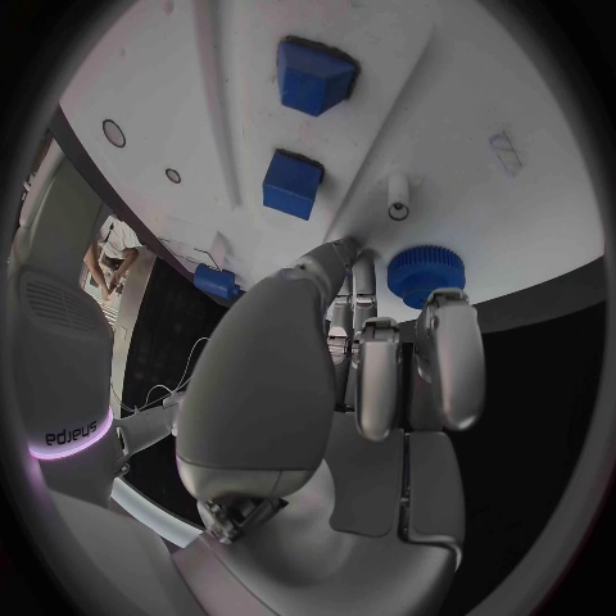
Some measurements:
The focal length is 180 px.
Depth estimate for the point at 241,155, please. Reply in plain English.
Along the camera's viewing axis, the point at 241,155 is 7.4 centimeters out.

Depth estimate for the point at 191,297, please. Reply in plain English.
Along the camera's viewing axis, the point at 191,297 is 136.1 centimeters out.

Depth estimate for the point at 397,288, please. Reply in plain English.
Along the camera's viewing axis, the point at 397,288 is 12.6 centimeters out.

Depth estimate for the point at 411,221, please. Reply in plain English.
Along the camera's viewing axis, the point at 411,221 is 8.4 centimeters out.

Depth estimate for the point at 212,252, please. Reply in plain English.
Along the camera's viewing axis, the point at 212,252 is 15.1 centimeters out.

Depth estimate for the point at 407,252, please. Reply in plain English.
Along the camera's viewing axis, the point at 407,252 is 10.4 centimeters out.

